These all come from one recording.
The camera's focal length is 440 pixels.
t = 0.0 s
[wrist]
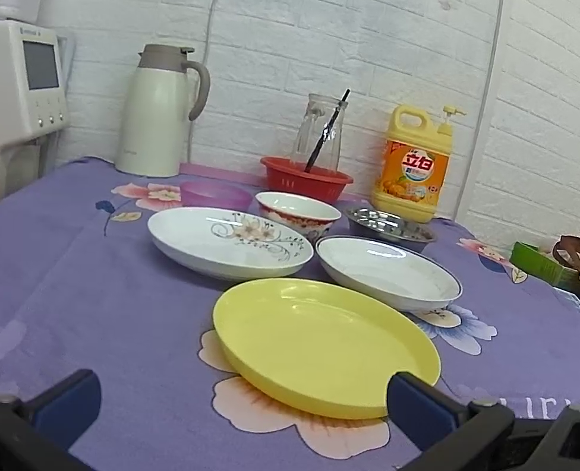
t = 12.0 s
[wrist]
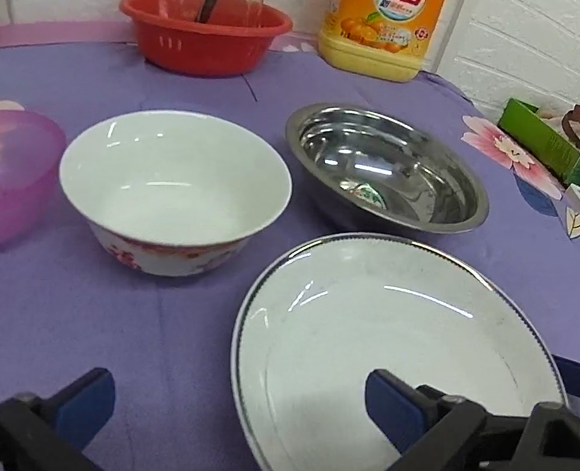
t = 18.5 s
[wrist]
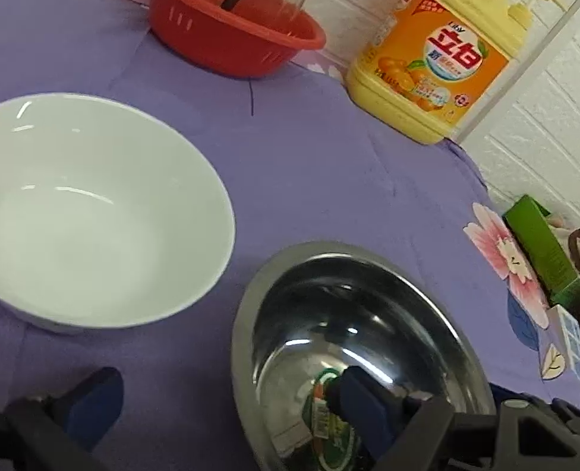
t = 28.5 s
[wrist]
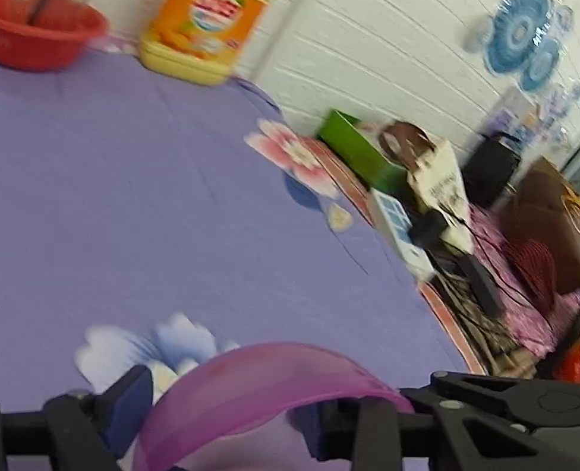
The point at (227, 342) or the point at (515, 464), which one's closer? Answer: the point at (515, 464)
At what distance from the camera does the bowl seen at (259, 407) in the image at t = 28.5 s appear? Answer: 99 millimetres
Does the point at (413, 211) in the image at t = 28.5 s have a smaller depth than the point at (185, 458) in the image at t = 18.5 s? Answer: no
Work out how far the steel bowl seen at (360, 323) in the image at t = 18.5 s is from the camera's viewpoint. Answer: 222 millimetres
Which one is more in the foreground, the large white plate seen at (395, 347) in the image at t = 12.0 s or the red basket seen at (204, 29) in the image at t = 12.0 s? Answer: the large white plate
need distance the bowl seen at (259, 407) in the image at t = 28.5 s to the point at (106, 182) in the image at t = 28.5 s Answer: 313 millimetres
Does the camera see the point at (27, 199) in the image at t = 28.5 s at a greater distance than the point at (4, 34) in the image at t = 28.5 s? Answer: no
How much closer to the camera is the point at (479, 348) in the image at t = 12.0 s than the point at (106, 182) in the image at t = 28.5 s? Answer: 132 millimetres
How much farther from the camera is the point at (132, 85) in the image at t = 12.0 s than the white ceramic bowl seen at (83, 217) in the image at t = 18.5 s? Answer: 197 millimetres
